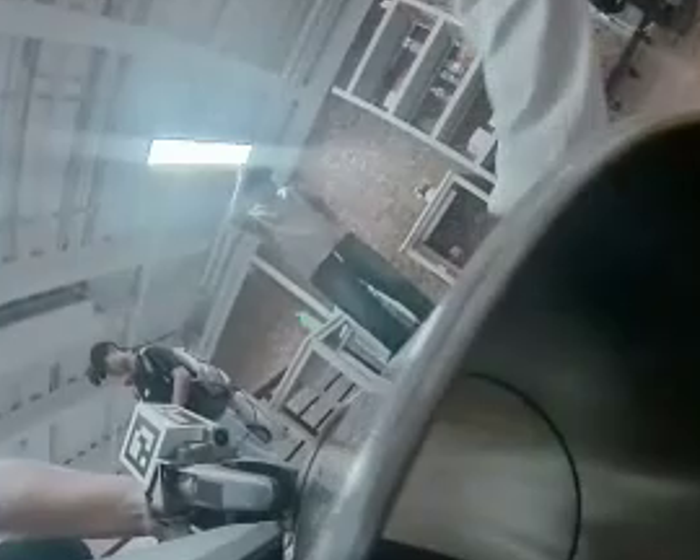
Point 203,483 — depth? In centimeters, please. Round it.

About 28 centimeters.

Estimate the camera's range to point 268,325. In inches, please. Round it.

About 178 inches.

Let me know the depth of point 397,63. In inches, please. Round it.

About 140 inches.

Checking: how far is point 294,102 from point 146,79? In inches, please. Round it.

About 68 inches.

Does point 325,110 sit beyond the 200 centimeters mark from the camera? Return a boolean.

True

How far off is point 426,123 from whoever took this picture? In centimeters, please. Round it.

About 338 centimeters.

